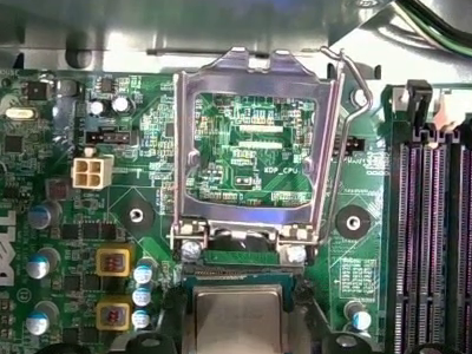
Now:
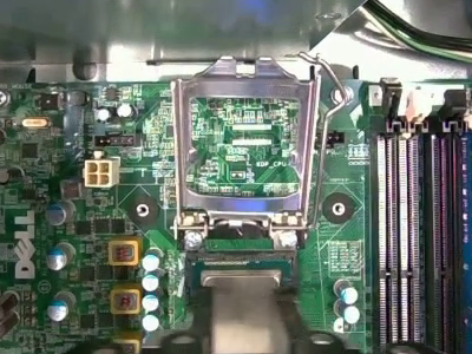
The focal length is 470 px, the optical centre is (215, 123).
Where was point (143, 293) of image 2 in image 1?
[133, 307]
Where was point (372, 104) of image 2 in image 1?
[395, 108]
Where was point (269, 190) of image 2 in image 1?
[277, 199]
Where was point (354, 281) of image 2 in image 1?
[367, 303]
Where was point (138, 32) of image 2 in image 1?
[139, 17]
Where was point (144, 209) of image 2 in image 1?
[138, 214]
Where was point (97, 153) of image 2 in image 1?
[88, 151]
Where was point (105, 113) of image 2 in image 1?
[99, 107]
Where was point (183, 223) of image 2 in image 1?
[180, 232]
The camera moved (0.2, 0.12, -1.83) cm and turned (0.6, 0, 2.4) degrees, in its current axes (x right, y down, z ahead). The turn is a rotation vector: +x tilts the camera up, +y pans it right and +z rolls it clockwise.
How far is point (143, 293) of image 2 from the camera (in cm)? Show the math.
Match in image 1: (133, 307)
Lens distortion: small
Corrected for the turn = (133, 307) rotated by (-0.6, 0, -2.4) degrees = (141, 316)
Parallax in y = 316 - 293 = 23 px
Pixels from centre = 316 - 123 = 193 px
Depth = (focal length × move down - pixels from centre × move ahead) / parallax = (470 × 0.12 - 193 × (-1.83)) / 23 = (56.4 - (-353.19)) / 23 = 409.59 / 23 = 17.8 cm
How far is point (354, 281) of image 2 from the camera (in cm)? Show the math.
Match in image 1: (367, 303)
Lens distortion: small
Corrected for the turn = (367, 303) rotated by (-0.6, 0, -2.4) degrees = (375, 302)
Parallax in x = 375 - 354 = 21 px
Pixels from centre = 375 - 215 = 160 px
Depth = (focal length × move right - pixels from centre × move ahead) / parallax = (470 × 0.2 - 160 × (-1.83)) / 21 = (94 - (-292.8)) / 21 = 386.8 / 21 = 18.4 cm
